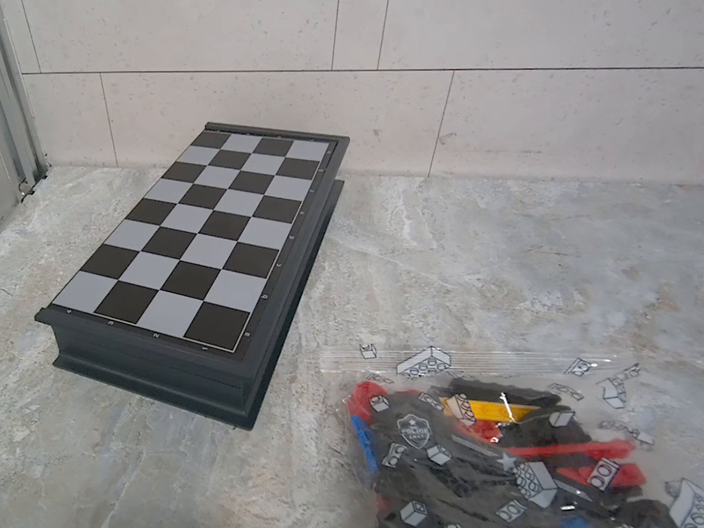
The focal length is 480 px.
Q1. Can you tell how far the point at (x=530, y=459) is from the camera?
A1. 0.221 m.

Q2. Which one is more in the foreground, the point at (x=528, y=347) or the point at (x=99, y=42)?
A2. The point at (x=528, y=347).

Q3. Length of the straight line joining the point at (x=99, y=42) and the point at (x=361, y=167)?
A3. 0.263 m.

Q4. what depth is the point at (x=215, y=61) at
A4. 0.411 m.

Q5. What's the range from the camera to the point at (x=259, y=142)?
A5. 0.389 m.

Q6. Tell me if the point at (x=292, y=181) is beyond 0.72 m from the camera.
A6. No.

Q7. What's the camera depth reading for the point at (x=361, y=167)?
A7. 0.476 m.

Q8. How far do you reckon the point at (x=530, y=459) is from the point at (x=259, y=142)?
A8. 0.279 m.

